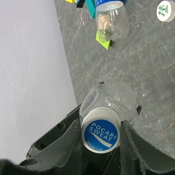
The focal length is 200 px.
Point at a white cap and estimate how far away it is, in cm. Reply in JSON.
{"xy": [101, 134], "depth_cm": 14.3}
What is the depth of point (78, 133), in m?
0.116
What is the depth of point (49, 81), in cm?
76.0
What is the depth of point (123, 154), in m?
0.121
